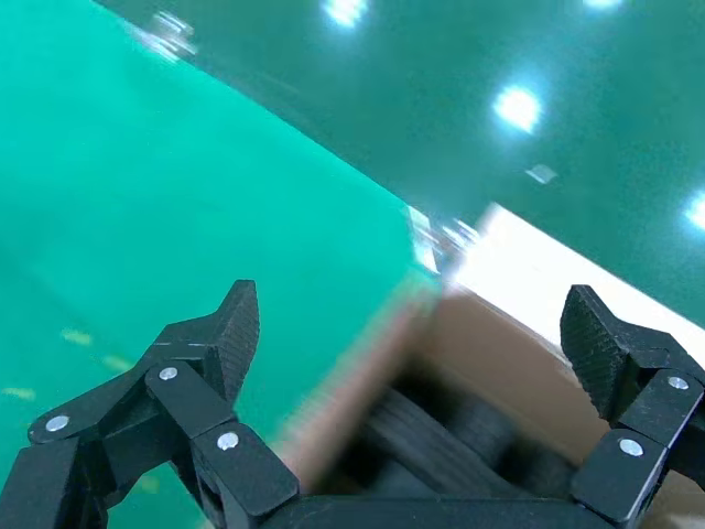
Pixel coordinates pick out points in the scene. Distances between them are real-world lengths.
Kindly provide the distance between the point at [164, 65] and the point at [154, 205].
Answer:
approx. 19.4 cm
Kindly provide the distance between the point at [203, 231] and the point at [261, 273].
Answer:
approx. 8.2 cm
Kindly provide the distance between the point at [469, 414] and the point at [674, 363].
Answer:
approx. 29.4 cm
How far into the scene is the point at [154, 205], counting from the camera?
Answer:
approx. 54.1 cm
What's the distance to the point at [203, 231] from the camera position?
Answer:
approx. 52.7 cm
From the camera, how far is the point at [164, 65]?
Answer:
approx. 60.8 cm
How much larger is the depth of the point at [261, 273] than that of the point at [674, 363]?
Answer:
approx. 40.4 cm
